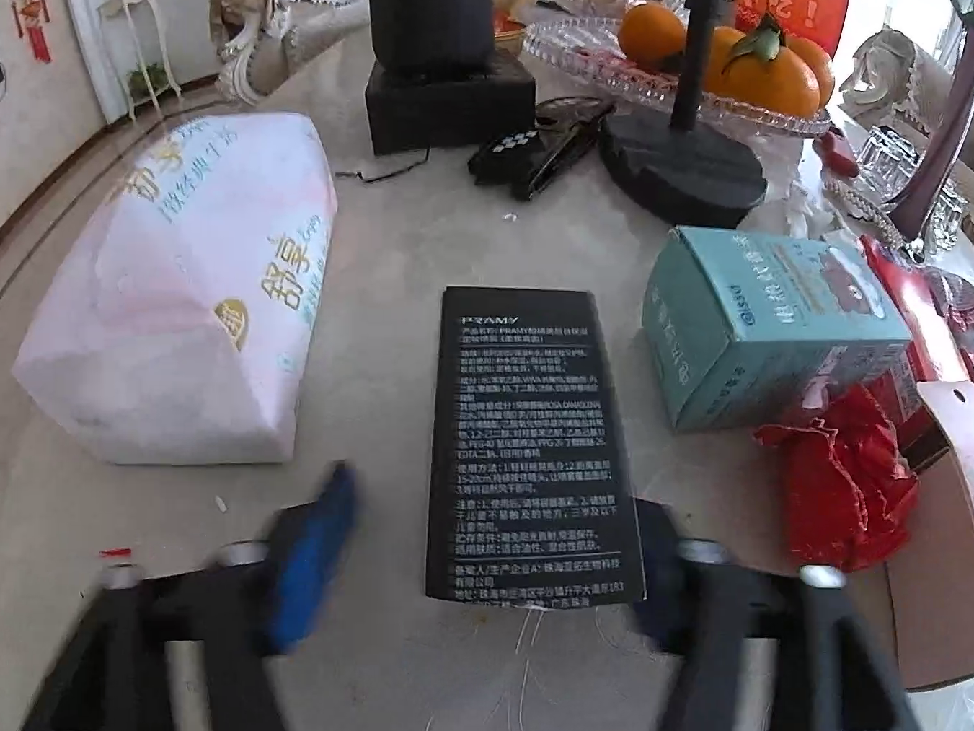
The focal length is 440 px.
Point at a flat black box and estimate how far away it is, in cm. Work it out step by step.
Pixel: (530, 441)
Edges: (432, 444), (625, 452)
Size in the image = √((625 - 432)² + (452 - 444)²) = 193 px
Physical size ≈ 3.8 cm
Distance from the camera = focal length · physical size / size in the image = 440 · 3.8 / 193 = 8.7 cm
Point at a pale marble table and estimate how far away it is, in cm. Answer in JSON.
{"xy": [400, 686], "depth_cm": 8.9}
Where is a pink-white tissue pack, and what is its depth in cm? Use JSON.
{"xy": [184, 304], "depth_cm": 8.9}
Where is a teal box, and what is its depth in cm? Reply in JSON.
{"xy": [760, 325], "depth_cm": 9.5}
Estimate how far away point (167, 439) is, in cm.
10.8
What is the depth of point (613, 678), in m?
0.088
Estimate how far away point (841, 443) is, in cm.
9.2
